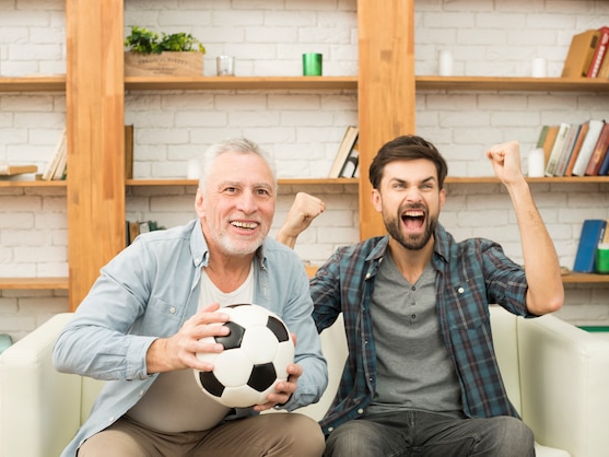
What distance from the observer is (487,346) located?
2.47m

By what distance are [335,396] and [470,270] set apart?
2.01ft

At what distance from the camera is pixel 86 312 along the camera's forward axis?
1984 mm

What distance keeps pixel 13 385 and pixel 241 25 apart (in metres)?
2.33

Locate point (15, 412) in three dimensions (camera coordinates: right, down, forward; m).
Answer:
(-0.77, 0.49, 2.12)

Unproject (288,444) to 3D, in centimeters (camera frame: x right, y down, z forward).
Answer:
(-4, 55, 203)

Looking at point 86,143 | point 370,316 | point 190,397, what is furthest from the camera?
point 86,143

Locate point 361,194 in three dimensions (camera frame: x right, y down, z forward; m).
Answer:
(0.26, -0.16, 3.64)

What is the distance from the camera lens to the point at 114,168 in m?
3.56

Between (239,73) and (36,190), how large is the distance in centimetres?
115

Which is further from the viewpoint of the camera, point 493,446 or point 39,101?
point 39,101

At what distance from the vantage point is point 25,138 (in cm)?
389

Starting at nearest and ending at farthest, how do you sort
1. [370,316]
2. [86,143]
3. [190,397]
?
[190,397] → [370,316] → [86,143]

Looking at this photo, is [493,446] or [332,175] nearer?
[493,446]

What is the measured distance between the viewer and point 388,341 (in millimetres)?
2496

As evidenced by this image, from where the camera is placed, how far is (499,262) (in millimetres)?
2520

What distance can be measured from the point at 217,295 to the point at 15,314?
2.15m

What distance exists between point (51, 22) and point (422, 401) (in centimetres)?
265

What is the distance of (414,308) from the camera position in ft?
8.21

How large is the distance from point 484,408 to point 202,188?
3.53ft

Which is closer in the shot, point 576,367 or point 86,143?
point 576,367

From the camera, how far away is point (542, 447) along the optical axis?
2.43 m

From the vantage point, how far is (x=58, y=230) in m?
3.94
